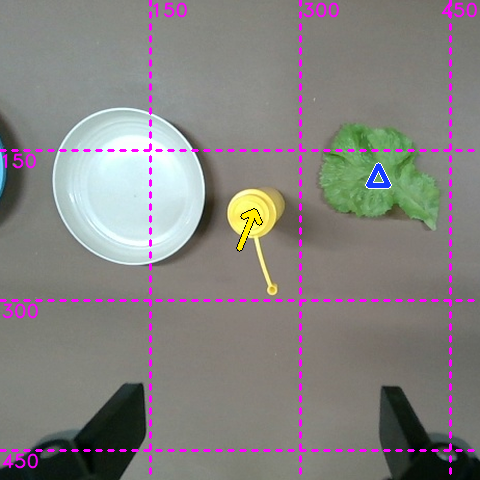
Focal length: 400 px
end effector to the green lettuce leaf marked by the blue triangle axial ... 35.3 centimeters
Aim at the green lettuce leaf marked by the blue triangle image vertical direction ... up
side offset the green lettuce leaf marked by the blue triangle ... 12.2 centimeters right
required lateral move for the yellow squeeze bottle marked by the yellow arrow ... left
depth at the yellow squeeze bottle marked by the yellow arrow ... 37.7 centimeters
